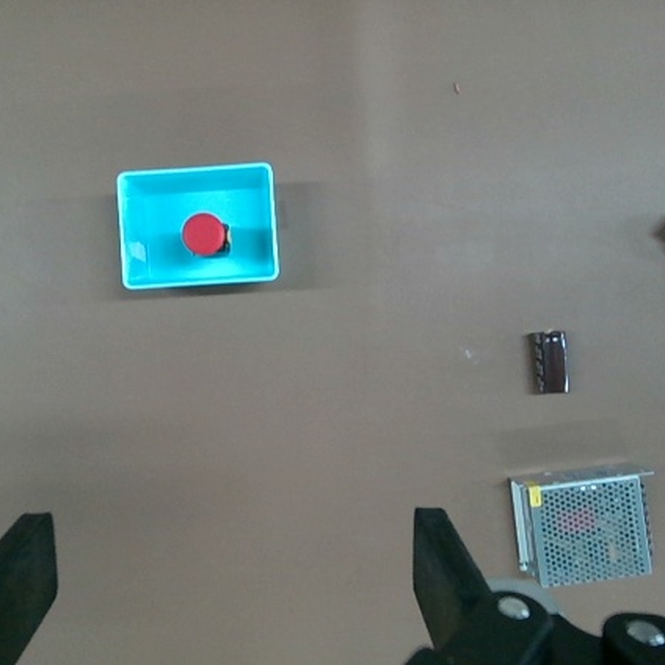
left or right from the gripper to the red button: left
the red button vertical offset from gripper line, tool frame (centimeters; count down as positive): -8.4
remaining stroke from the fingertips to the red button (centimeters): 39.2
